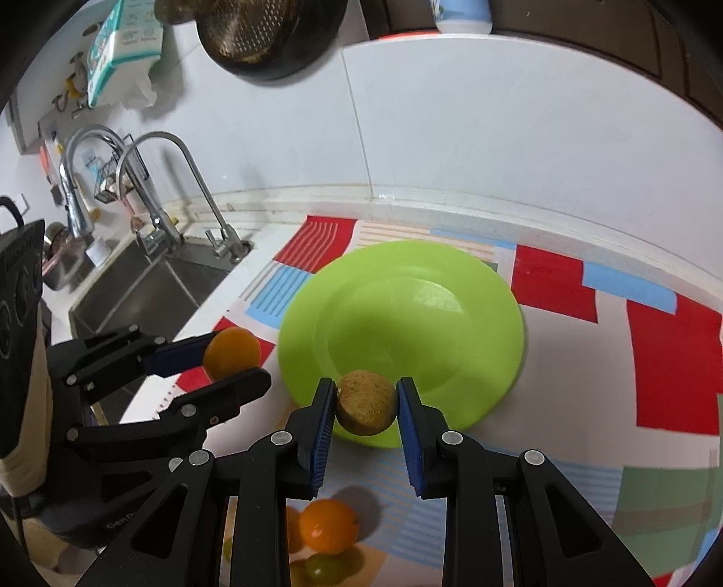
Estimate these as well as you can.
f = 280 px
farther from camera: the surface at (307, 309) or the surface at (200, 276)?
Options: the surface at (200, 276) | the surface at (307, 309)
Answer:
the surface at (200, 276)
Who's closer to the camera, the surface at (300, 359) or the surface at (320, 508)?
Options: the surface at (300, 359) | the surface at (320, 508)
Answer:
the surface at (320, 508)
depth of the surface at (477, 297)
Options: 53 centimetres | 24 centimetres | 11 centimetres | 5 centimetres
Answer:
24 centimetres
Is the surface at (354, 462) farther from the camera than the surface at (426, 362), or is it the other way around?
Options: the surface at (426, 362) | the surface at (354, 462)
Answer:
the surface at (426, 362)
